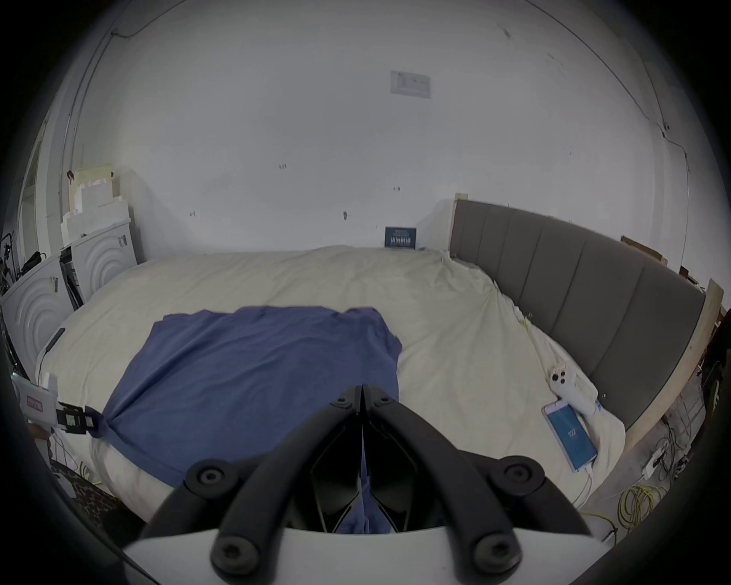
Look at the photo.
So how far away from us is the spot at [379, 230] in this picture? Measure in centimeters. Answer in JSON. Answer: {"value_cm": 116.6}
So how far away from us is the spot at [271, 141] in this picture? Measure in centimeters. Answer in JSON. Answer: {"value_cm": 89.7}
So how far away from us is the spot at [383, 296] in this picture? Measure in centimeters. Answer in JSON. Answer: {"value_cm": 63.5}
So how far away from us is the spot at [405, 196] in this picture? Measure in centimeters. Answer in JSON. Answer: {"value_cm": 108.8}
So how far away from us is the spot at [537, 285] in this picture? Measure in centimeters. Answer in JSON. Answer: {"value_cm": 47.4}
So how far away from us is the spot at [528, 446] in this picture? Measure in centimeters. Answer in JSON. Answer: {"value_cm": 21.7}
